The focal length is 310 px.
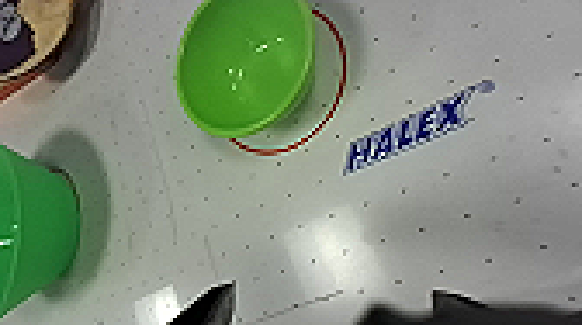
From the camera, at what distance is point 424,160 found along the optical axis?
192 millimetres

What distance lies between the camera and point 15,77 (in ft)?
1.225

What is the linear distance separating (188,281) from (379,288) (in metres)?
0.172

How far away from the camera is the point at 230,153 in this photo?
270mm

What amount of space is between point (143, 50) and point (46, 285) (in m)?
0.290

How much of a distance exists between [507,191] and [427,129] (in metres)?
0.055

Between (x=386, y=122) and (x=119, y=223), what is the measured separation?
0.965 ft

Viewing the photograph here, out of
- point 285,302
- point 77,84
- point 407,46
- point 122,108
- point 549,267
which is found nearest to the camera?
point 549,267

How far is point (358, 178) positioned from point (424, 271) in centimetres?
6.9

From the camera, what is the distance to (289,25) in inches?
9.05

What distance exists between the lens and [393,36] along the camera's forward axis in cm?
20.9

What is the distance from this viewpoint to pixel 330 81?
0.229m

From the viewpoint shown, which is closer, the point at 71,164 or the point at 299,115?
the point at 299,115

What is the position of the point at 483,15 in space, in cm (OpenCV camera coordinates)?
(11.4, -8.7, 18.4)

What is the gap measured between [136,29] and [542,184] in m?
0.391

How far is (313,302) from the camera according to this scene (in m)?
0.222

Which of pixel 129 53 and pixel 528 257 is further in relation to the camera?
pixel 129 53

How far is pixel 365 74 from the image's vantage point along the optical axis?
0.217 meters

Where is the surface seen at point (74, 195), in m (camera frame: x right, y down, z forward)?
(-0.260, 0.040, 0.376)

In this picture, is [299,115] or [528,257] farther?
[299,115]

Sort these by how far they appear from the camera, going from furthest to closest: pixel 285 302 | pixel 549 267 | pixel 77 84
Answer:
pixel 77 84 > pixel 285 302 > pixel 549 267

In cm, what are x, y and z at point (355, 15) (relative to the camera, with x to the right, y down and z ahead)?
(4.6, -10.6, 22.4)

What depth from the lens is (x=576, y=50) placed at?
161 mm
